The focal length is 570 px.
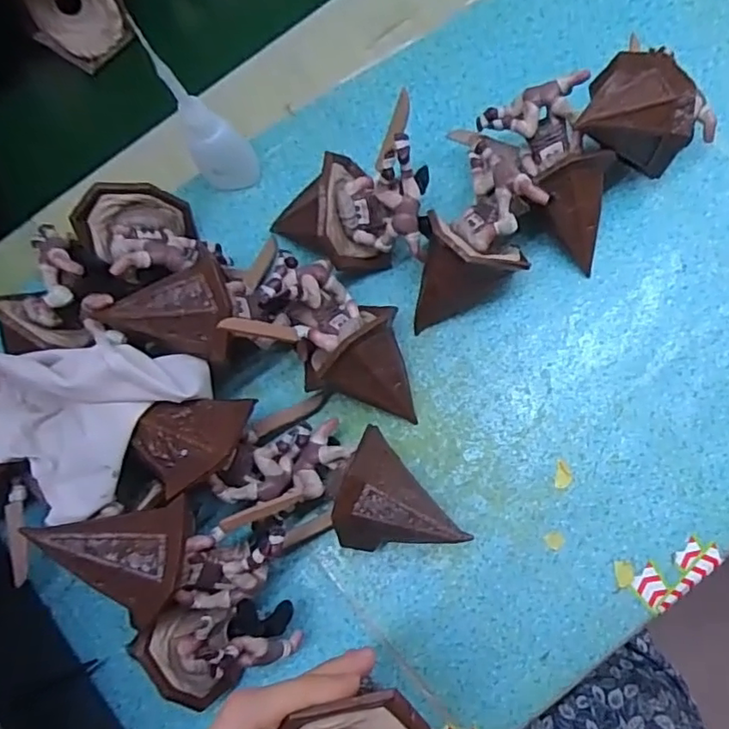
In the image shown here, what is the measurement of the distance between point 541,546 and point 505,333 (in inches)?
5.15

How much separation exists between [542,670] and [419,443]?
0.148 m

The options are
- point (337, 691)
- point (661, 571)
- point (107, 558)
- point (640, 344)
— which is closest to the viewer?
point (337, 691)

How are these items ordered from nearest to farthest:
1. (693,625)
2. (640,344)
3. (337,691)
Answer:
(337,691)
(640,344)
(693,625)

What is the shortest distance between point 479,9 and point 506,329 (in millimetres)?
222

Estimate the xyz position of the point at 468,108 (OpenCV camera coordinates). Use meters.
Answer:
(0.072, -0.163, 0.392)

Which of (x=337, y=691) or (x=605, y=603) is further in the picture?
(x=605, y=603)

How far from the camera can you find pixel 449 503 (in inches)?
12.96

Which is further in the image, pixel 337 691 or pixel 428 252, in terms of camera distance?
pixel 428 252

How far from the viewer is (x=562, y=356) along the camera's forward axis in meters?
0.340

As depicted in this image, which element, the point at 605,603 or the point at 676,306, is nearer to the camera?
the point at 605,603

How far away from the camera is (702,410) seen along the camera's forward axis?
1.038 ft

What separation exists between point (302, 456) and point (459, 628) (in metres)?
0.134

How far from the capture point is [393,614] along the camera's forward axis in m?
0.317

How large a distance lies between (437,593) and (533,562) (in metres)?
0.059

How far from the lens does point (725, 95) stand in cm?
36.2

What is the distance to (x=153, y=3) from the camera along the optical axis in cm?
46.1

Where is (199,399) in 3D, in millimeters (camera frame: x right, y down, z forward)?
(-84, 21, 316)

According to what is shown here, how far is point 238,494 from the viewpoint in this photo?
317 mm

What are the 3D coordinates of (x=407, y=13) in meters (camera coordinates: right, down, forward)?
(0.033, -0.233, 0.421)

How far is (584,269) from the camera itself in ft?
1.144

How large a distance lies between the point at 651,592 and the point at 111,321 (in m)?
0.330

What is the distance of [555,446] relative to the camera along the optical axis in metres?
0.327
